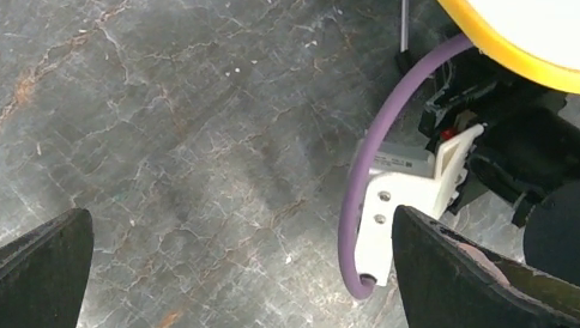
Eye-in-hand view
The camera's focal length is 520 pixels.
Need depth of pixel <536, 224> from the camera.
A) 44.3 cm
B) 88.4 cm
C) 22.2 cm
C) 22.2 cm
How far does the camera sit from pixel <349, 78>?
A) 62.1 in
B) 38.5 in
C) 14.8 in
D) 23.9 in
C) 14.8 in
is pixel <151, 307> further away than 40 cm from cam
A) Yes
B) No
B) No
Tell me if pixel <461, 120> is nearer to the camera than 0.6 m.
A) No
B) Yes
B) Yes
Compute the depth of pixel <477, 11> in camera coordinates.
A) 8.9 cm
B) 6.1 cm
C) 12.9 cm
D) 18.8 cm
D) 18.8 cm
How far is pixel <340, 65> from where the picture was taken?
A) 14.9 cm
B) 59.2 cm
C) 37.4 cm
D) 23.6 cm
C) 37.4 cm
